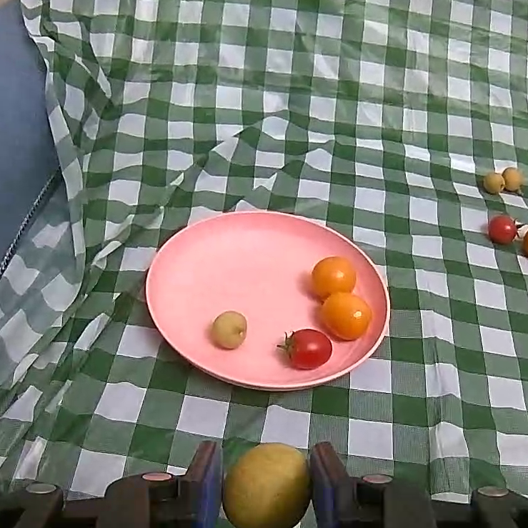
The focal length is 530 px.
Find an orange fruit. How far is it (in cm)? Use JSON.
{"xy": [348, 316], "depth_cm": 40.8}
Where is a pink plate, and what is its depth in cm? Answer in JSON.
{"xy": [245, 262], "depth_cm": 46.7}
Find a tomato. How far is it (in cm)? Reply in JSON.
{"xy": [309, 349], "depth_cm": 38.7}
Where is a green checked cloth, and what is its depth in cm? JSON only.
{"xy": [328, 36], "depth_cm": 61.6}
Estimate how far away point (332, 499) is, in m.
0.10
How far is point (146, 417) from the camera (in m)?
0.36
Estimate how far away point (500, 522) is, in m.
0.08
